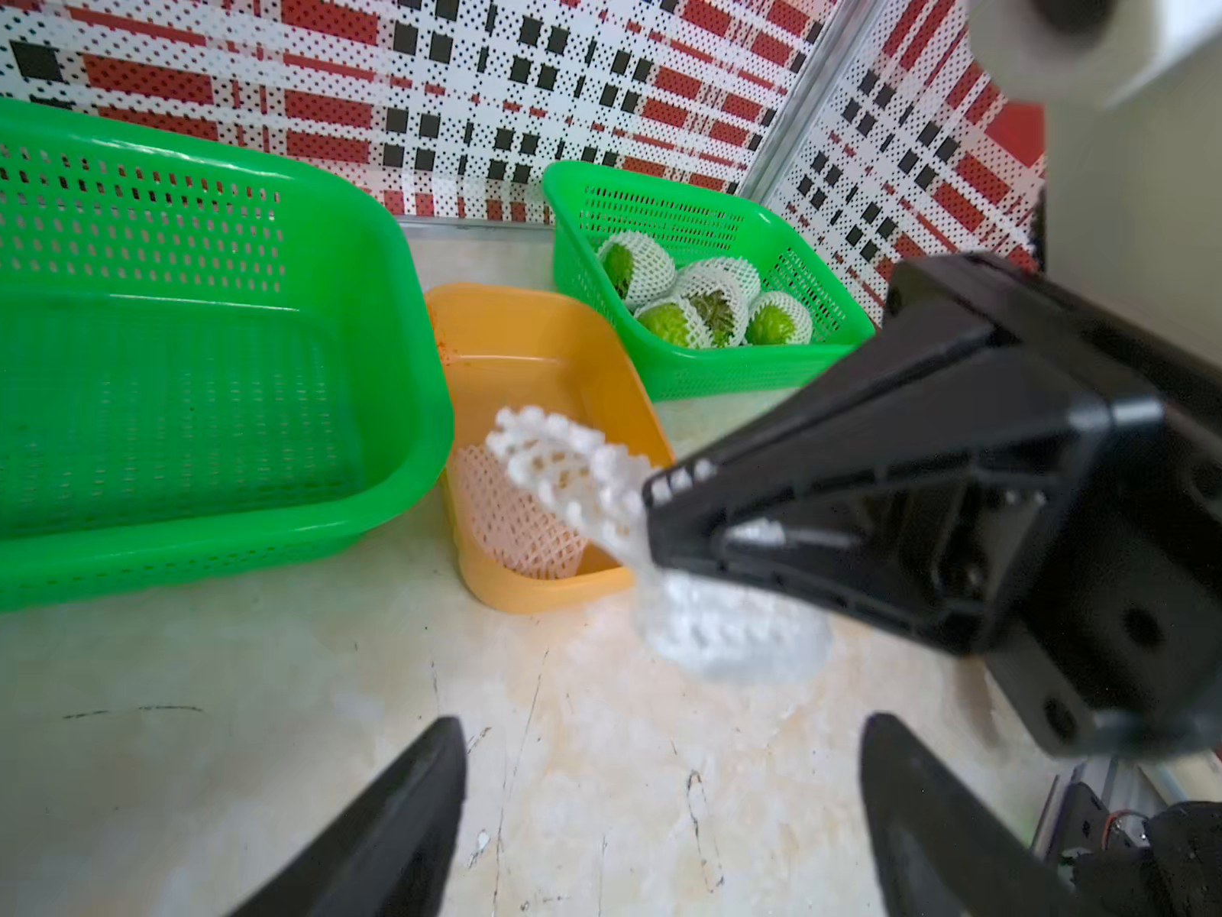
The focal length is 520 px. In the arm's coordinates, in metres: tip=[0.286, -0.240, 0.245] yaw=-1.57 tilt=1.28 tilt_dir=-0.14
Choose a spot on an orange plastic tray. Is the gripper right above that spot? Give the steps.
Orange plastic tray: pixel (538, 335)
Going straight down, the gripper lands at: (457, 901)
Gap right in the picture ≈ -0.034 m, after correcting for the viewing angle (in raw pixels, the point is right of the landing spot)
Gap up in the picture ≈ 0.355 m
Picture right, in the arm's axes = (cos(yaw), sin(yaw)) = (cos(-1.57), sin(-1.57)) = (0.001, -1.000)
Picture up, in the arm's axes = (-sin(yaw), cos(yaw)) = (1.000, 0.001)
Move = gap right × picture right + gap up × picture up = -0.034 × (0.001, -1.000) + 0.355 × (1.000, 0.001) = (0.355, 0.034) m
Goal = tip + move = (0.286, -0.240) + (0.355, 0.034) = (0.641, -0.206) m
Distance to move = √(0.355² + 0.034²) = 0.357 m
Lined up (within 0.02 m)? 0.357 ≥ 0.02, so no
